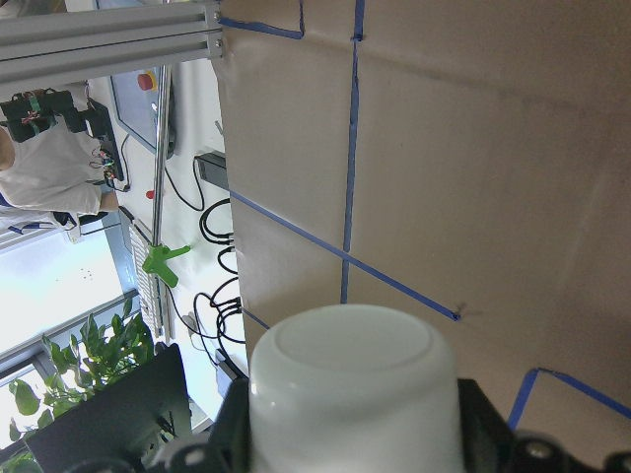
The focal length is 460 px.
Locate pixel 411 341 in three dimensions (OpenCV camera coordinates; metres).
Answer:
(0.025, 0.028, 0.122)

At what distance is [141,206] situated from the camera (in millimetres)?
1174

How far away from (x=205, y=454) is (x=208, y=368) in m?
1.245

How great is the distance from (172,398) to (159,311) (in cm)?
36.3

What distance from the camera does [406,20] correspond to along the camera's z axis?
0.390 m

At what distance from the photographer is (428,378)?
111 millimetres

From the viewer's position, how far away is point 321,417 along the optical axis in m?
0.105

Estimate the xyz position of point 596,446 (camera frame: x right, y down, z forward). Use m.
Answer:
(0.261, 0.197, 0.425)

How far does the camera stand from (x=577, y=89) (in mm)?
320

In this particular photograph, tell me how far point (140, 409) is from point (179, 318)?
26.5 centimetres

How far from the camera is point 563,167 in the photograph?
347 millimetres

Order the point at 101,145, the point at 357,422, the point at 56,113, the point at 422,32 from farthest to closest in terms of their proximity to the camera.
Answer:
the point at 101,145
the point at 56,113
the point at 422,32
the point at 357,422

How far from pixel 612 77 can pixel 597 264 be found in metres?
0.141

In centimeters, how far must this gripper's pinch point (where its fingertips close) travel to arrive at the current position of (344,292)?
44.3

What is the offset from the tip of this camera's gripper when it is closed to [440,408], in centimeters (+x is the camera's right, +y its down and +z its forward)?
(1.8, -1.5, -4.7)

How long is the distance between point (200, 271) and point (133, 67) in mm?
645

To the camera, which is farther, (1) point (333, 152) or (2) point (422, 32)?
(1) point (333, 152)

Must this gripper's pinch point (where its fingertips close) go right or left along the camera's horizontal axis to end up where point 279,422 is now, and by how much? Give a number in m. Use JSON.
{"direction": "left", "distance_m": 0.021}

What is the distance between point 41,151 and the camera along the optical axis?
4.376 feet

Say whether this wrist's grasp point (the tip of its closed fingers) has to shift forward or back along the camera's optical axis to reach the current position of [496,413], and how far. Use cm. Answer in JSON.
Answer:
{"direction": "back", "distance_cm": 3.3}

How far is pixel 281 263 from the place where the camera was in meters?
0.681

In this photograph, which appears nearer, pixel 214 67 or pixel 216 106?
pixel 214 67

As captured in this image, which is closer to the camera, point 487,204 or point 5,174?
point 487,204

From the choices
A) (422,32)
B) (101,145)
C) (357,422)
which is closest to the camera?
(357,422)

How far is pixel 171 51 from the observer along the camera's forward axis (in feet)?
1.690

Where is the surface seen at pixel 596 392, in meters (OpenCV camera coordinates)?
(0.247, 0.138, 0.403)

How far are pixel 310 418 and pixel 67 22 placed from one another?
47.3 cm
